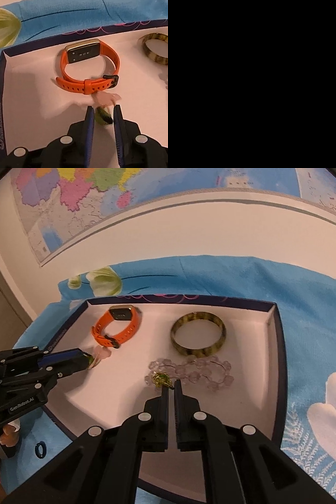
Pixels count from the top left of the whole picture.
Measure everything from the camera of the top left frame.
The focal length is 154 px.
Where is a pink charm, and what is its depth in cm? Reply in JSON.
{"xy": [107, 98], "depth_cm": 15.0}
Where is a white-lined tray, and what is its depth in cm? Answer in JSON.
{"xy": [21, 90], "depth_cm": 15.3}
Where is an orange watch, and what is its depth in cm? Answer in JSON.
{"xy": [88, 65], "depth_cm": 18.3}
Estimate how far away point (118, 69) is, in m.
0.166
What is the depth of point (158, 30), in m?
0.229
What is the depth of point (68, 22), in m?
0.251
